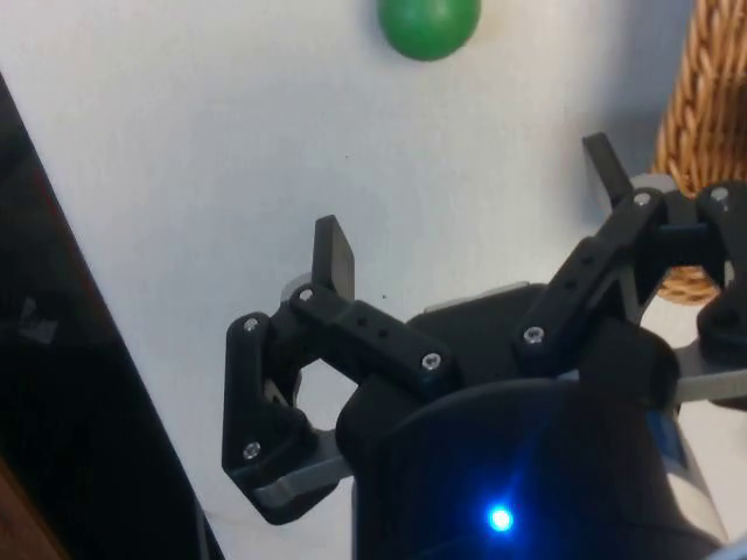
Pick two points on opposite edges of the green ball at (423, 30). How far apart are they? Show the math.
Actual size ≈ 3.8 cm
Edges: (384, 30), (474, 30)
Size in the image = 474 − 384 = 90 px
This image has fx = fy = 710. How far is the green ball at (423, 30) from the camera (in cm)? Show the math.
Distance = focal length × actual size / size in the image = 710 × 3.8 / 90 = 30.0 cm
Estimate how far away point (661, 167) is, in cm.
29.3
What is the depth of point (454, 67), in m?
0.34
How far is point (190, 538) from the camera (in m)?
1.29
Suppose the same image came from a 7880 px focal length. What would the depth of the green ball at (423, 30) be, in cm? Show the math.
Distance = focal length × actual size / size in the image = 7880 × 3.8 / 90 = 332.7 cm
